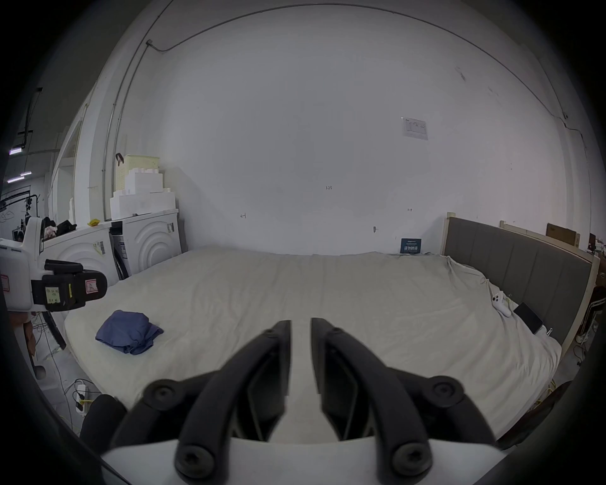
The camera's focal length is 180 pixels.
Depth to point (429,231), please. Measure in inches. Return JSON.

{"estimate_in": 46.3}

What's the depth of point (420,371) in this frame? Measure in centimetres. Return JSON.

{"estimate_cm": 30.3}

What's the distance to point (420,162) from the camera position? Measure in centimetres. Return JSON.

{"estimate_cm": 107.4}

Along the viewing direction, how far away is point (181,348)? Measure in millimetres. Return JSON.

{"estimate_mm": 370}

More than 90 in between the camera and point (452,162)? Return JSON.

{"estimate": false}

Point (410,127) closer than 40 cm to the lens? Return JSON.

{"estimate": false}

